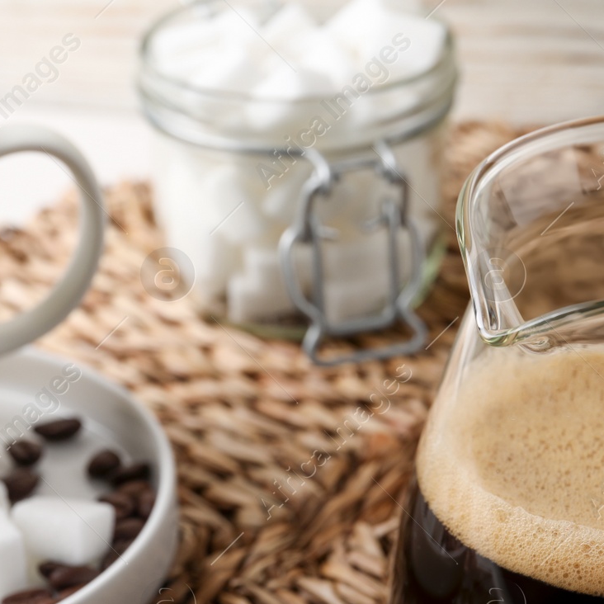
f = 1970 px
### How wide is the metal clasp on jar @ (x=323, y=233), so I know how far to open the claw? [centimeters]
3.5 cm

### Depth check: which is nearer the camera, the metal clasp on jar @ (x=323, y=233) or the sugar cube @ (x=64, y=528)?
the sugar cube

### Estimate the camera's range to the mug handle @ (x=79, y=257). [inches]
17.5 in

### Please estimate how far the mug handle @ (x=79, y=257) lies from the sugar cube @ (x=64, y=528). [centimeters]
7.1 cm

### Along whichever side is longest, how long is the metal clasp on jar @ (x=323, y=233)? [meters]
0.049 m

